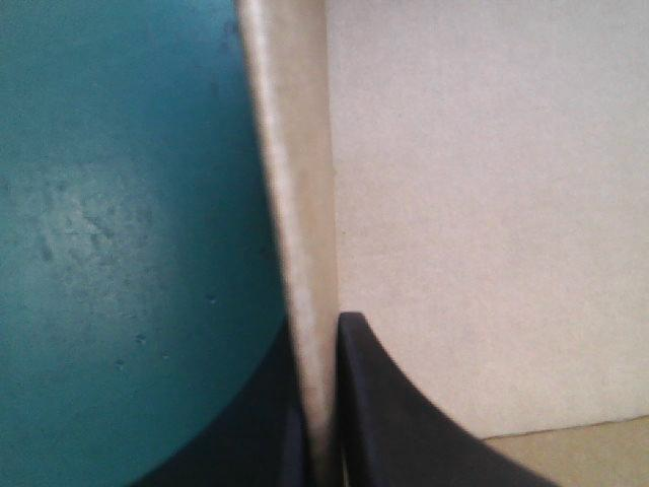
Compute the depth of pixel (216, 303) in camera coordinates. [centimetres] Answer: Looks like 18.8 cm.
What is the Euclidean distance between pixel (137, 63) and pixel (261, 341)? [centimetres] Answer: I'd say 10.8 cm.
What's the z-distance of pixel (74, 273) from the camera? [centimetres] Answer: Its depth is about 18.3 cm.
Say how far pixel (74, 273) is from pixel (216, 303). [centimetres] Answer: It comes to 5.2 cm.
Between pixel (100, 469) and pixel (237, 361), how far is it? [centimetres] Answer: About 7.2 cm, straight-line.
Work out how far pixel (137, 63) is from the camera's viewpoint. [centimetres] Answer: 16.8 cm from the camera.
